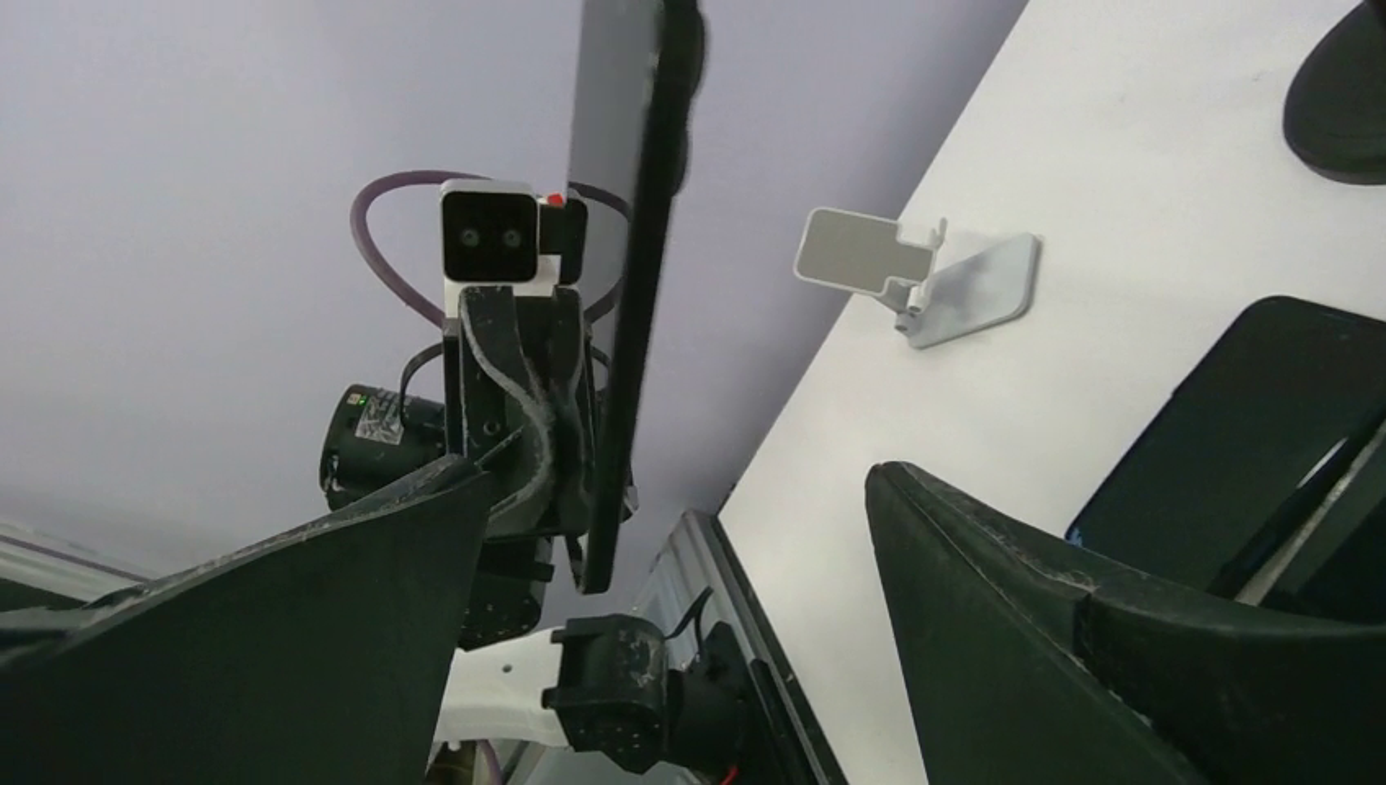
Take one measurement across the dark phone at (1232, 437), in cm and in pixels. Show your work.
True size ≈ 6.7 cm
Edges: (1178, 388), (1292, 491)
Size in the image = √((1292 - 1178)² + (491 - 388)²) = 154 px
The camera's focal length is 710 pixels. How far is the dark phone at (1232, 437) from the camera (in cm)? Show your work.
Distance = focal length × true size / size in the image = 710 × 6.7 / 154 = 30.9 cm
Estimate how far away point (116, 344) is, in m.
0.62
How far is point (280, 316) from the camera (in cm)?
64.1
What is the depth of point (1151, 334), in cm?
36.7
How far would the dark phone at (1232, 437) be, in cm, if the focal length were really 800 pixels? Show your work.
Distance = focal length × true size / size in the image = 800 × 6.7 / 154 = 34.8 cm
